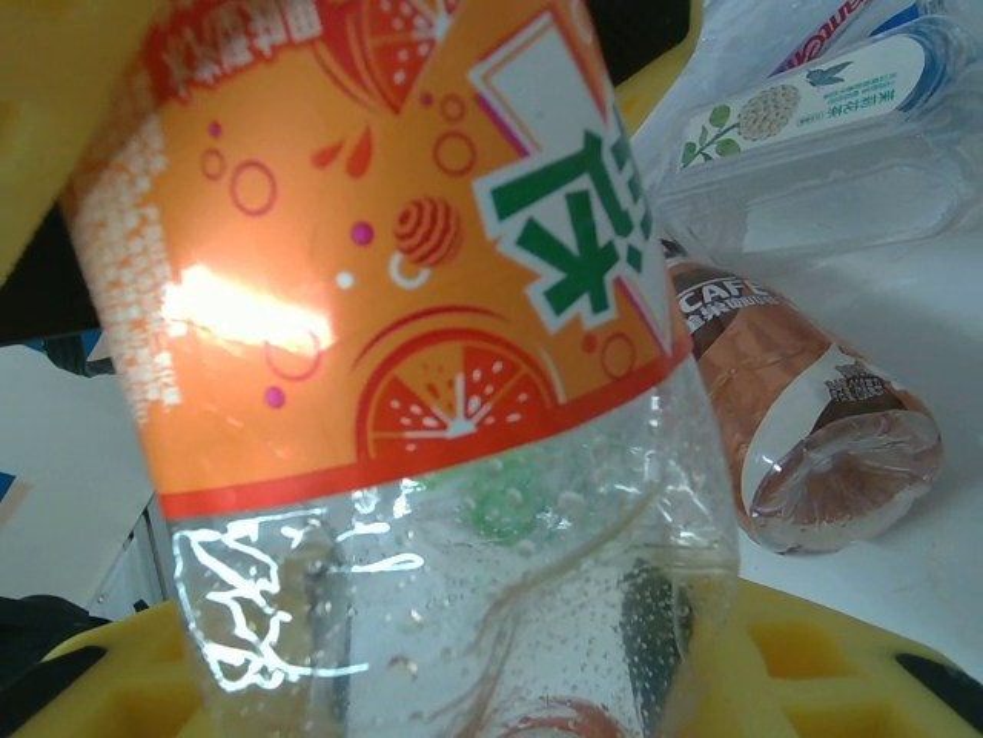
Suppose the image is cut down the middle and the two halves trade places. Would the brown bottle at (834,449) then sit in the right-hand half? No.
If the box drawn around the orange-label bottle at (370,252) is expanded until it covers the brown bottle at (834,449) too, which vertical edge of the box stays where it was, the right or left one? Left.
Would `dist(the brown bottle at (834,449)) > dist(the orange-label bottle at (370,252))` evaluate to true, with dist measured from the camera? Yes.
